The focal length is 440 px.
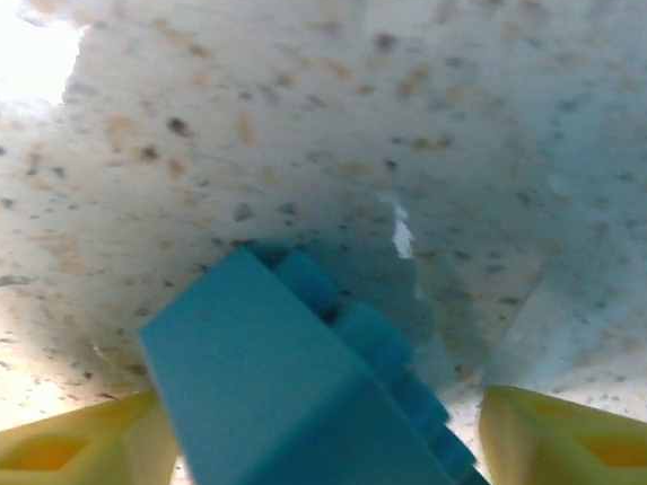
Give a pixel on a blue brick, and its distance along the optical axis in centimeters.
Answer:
[286, 396], 4.4 centimeters

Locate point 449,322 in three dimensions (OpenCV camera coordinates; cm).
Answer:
(2.3, 1.4, 7.9)

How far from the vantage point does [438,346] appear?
8.4cm

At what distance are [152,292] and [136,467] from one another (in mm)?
31

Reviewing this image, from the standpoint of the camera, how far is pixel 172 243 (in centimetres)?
6.4

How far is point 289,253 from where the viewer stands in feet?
0.217

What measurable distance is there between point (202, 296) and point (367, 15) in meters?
0.040

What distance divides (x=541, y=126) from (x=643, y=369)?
7.1 cm

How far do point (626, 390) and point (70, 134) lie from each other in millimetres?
120

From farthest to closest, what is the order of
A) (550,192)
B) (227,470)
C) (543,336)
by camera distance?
(543,336), (550,192), (227,470)

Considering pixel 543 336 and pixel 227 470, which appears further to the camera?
pixel 543 336

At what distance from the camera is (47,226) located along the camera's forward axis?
6.0cm

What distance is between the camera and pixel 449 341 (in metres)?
0.083

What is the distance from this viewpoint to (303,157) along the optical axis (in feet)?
0.183

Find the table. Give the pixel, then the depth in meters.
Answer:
(297, 103), 0.051 meters

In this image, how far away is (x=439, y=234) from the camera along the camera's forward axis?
66 millimetres

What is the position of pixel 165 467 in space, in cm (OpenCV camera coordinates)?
(-3.1, 4.4, 8.6)

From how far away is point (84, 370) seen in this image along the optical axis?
3.22 inches
